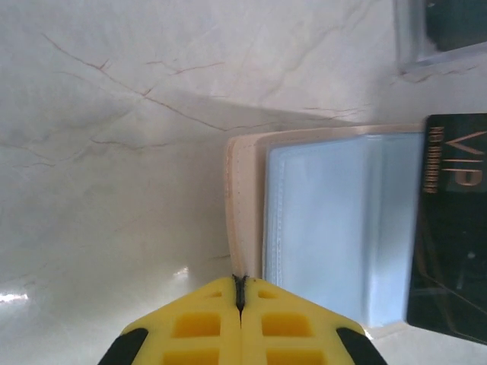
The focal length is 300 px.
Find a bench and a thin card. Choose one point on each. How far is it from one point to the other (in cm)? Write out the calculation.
Bench: at (114, 152), depth ~ 9.6 cm
Thin card: at (449, 228), depth ~ 11.1 cm
Offset in the image plane ~ 12.2 cm
Depth offset = 11.1 - 9.6 = 1.5 cm
Total distance = sqrt(offset in the image plane**2 + depth offset**2) = sqrt(12.2**2 + 1.5**2) = 12.3 cm
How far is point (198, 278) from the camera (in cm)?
11.5
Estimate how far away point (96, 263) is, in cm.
9.9
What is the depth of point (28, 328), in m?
0.093
